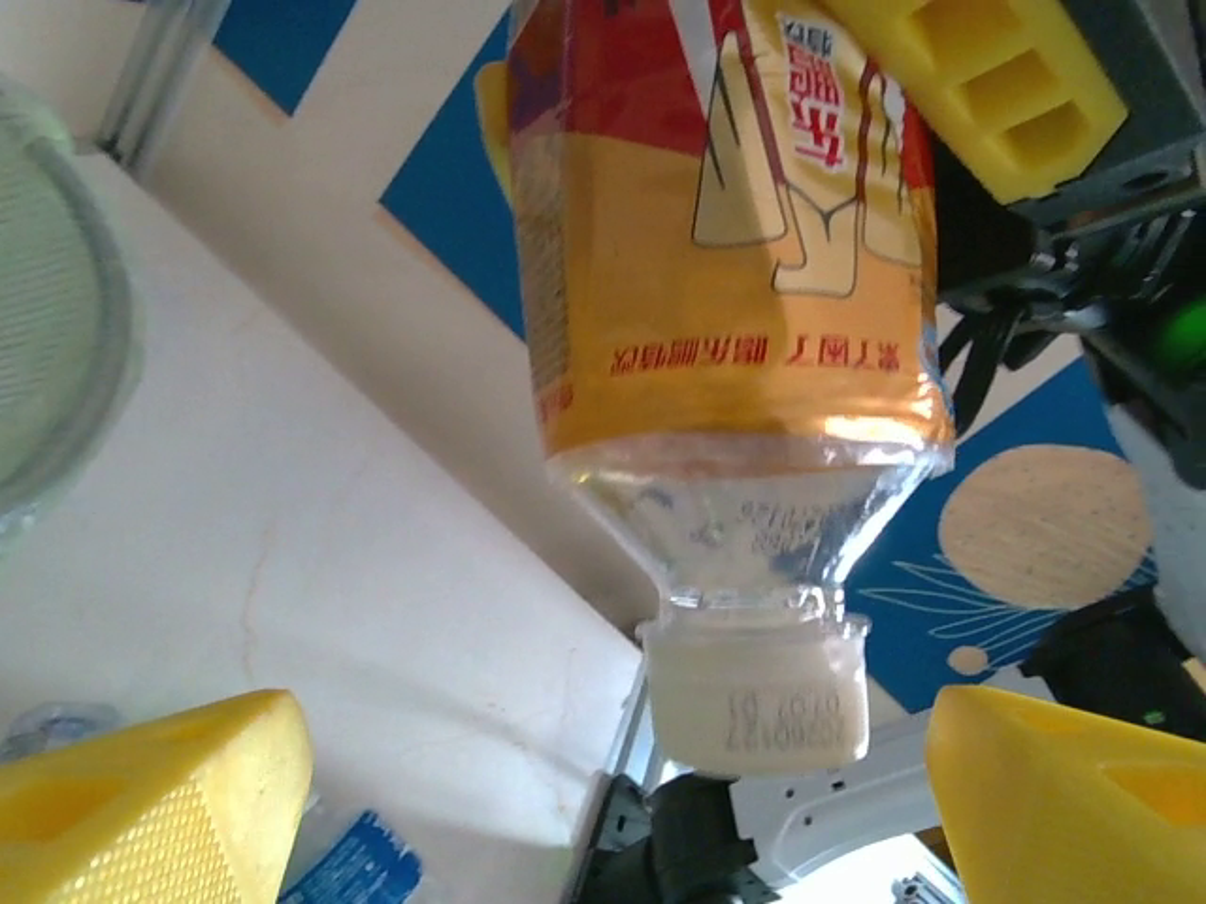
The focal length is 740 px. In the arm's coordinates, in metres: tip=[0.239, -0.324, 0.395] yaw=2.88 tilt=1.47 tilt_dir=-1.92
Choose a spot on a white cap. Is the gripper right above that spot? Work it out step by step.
White cap: pixel (754, 688)
Where the gripper would land: below the image
Offset right in the image ≈ 0.009 m
Offset up in the image ≈ 0.001 m
Image right, in the arm's axes = (cos(yaw), sin(yaw)) = (cos(2.88), sin(2.88)) = (-0.966, 0.259)
Image up, in the arm's axes = (-sin(yaw), cos(yaw)) = (-0.259, -0.966)
Move = offset right × image right + offset up × image up = 0.009 × (-0.966, 0.259) + 0.001 × (-0.259, -0.966) = (-0.009, 0.001) m
Target = tip + move = (0.239, -0.324) + (-0.009, 0.001) = (0.230, -0.323) m
Distance to move = √((-0.009)² + 0.001²) = 0.009 m
Lined up (within 0.02 m)? 0.009 < 0.02, so yes
